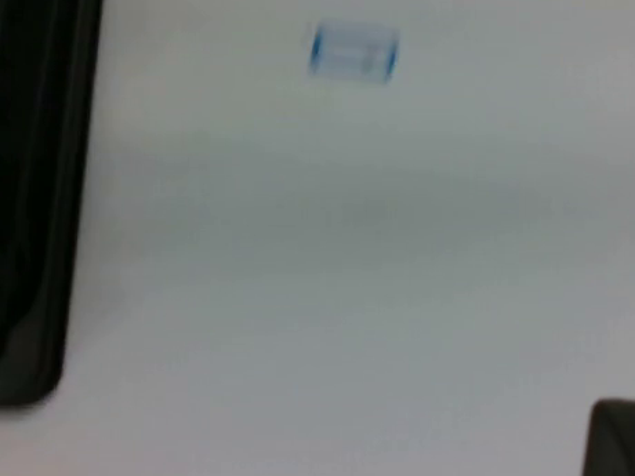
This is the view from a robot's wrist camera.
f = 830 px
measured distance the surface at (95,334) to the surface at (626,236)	22.3 centimetres
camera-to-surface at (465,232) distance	35.7 centimetres
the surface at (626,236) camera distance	35.9 centimetres
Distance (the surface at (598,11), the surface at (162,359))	27.8 centimetres
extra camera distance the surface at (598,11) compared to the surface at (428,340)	9.5 centimetres
